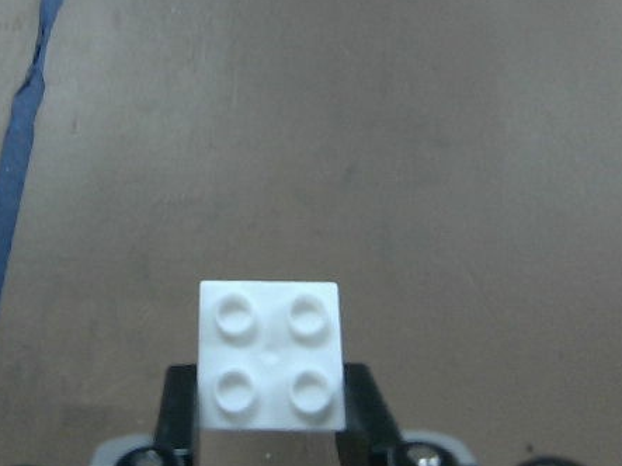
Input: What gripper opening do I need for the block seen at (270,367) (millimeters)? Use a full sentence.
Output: The width of the block seen at (270,367) is 32 millimeters.
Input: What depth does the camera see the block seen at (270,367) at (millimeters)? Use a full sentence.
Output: The z-distance from the camera to the block seen at (270,367) is 144 millimeters.
